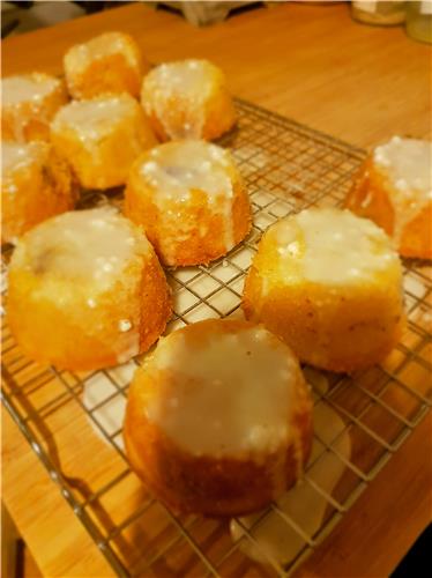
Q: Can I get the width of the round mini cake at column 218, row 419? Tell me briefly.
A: Approximately 7.0 cm.
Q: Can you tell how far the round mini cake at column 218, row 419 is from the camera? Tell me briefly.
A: 27.2 cm or so.
